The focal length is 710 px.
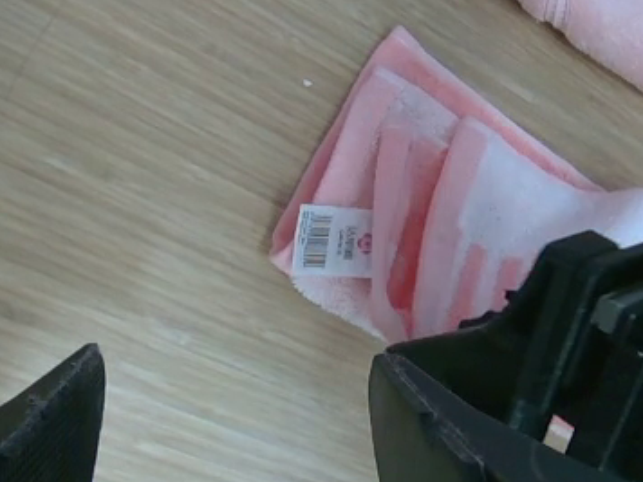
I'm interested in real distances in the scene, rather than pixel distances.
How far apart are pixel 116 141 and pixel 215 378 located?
0.372ft

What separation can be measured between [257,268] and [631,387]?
17.4 centimetres

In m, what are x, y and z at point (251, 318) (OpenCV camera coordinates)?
(-0.032, 0.036, 0.323)

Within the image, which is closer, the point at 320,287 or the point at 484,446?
the point at 484,446

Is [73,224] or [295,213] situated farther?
[295,213]

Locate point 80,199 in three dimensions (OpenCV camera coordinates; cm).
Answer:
(-10.0, -1.7, 28.9)

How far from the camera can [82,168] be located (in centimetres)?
28.8

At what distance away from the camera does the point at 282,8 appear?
32.0cm

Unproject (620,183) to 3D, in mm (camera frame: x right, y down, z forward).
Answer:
(163, -31, 404)

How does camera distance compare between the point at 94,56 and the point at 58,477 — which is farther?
the point at 94,56

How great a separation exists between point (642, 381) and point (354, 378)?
0.174 m

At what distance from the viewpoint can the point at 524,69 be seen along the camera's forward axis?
37.4 cm

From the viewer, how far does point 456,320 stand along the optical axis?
1.137 feet

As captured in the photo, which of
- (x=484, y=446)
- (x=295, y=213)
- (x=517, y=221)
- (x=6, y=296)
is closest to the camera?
(x=484, y=446)

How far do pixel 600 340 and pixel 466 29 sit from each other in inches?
8.06

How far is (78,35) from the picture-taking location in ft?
0.934

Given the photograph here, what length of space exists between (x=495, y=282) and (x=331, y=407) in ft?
0.335

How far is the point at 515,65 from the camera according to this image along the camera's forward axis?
0.371 metres

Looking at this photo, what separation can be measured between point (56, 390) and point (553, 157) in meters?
0.320

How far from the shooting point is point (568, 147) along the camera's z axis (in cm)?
38.7

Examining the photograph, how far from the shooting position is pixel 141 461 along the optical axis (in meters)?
0.306

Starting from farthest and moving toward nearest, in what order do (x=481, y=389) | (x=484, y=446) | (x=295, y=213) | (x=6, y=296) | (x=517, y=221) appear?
(x=517, y=221) → (x=295, y=213) → (x=6, y=296) → (x=481, y=389) → (x=484, y=446)

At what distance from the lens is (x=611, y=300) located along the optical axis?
190mm
